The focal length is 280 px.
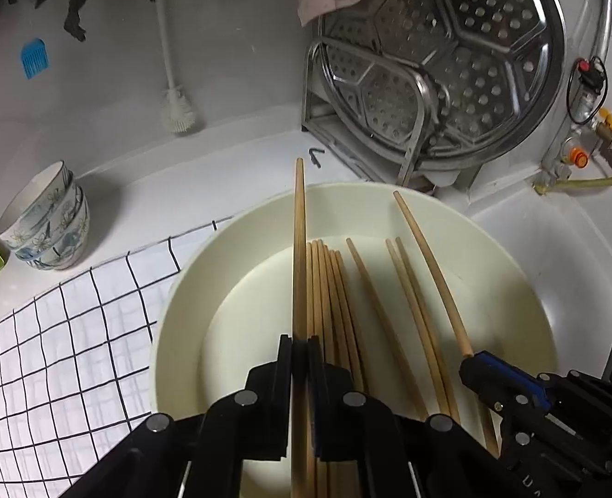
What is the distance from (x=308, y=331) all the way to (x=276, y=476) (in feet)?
0.365

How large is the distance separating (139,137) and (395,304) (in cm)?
37.7

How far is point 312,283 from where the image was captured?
23.2cm

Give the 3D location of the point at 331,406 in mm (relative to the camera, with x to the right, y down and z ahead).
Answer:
(8, 46, 74)

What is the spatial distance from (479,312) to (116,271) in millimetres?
357

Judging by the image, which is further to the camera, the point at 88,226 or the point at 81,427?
the point at 88,226

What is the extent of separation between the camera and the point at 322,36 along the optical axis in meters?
0.296

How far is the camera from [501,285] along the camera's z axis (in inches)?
8.30

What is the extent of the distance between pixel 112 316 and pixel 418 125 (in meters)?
0.349

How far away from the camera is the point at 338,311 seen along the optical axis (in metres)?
0.219

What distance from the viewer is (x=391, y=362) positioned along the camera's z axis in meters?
0.200

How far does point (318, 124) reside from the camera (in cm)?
41.1

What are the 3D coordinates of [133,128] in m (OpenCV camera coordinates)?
(-0.230, -0.168, 0.306)

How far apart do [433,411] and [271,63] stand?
0.448 meters

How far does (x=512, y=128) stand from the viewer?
0.171 meters

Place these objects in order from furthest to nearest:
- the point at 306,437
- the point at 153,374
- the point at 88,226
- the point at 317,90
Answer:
the point at 317,90
the point at 88,226
the point at 153,374
the point at 306,437

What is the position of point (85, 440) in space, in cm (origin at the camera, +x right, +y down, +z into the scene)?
(-19.9, 16.6, 14.9)

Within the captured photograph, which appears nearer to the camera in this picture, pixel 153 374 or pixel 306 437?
pixel 306 437

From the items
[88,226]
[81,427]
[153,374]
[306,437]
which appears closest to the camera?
[306,437]

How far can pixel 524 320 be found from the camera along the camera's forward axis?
187 mm

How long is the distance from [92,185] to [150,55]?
0.647ft

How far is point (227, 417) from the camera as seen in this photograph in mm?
65

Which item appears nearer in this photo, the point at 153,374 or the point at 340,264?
the point at 153,374
